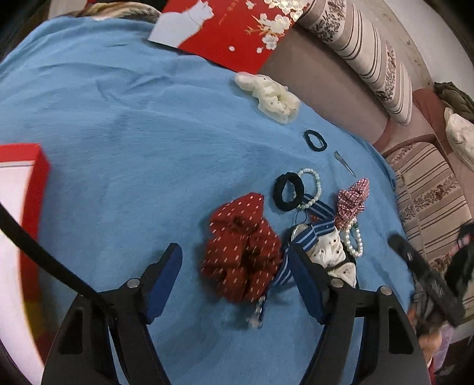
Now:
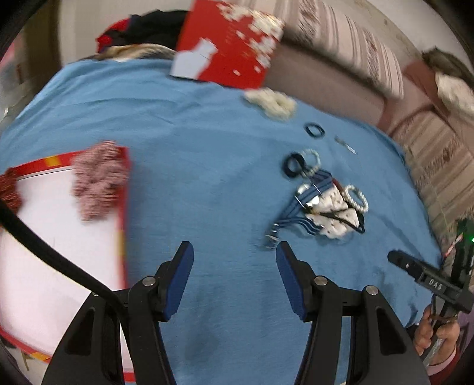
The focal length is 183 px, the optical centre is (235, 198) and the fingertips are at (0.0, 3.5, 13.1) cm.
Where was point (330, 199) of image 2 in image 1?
[329, 248]
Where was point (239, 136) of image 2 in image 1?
[218, 136]
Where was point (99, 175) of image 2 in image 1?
out of view
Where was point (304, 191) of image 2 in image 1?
[298, 234]
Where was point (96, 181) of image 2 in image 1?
out of view
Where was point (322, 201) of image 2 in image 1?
[318, 250]
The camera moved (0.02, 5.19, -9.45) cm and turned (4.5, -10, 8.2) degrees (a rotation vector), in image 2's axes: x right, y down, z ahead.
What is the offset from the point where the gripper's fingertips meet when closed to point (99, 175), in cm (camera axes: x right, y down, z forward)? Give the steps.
In image 1: out of view, so can't triangulate
Depth ~ 16.0 cm
Right of the camera ~ -15.2 cm
Down from the camera ~ -2.6 cm
Offset = (right, down, depth) - fingertips = (-15.2, -2.6, 16.0) - (0.0, 3.5, 13.1) = (-15.2, -6.1, 2.9) cm
Would the fingertips close on that exact spot? no
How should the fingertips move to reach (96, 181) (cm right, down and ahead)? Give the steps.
In image 1: out of view, so can't triangulate
Depth ~ 15.8 cm
Right of the camera ~ -15.4 cm
Down from the camera ~ -1.9 cm
Offset = (right, down, depth) - fingertips = (-15.4, -1.9, 15.8) - (0.0, 3.5, 13.1) = (-15.4, -5.4, 2.7) cm
Would the fingertips close on that exact spot? no
